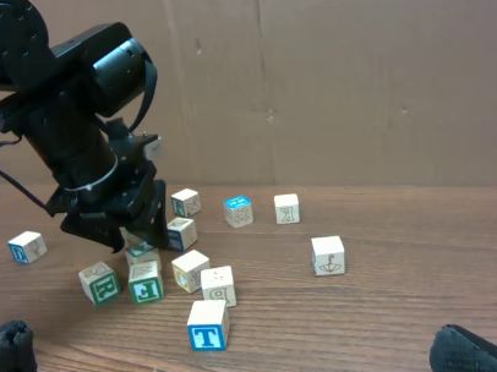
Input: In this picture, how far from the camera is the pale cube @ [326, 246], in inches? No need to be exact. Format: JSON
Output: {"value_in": 16}
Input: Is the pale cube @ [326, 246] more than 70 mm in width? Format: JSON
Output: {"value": false}
